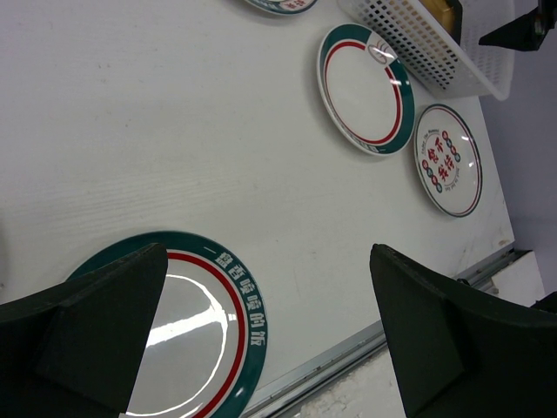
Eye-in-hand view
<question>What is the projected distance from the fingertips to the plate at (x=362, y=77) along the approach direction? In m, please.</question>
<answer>0.389 metres.</answer>
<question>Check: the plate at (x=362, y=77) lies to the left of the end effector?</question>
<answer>No.</answer>
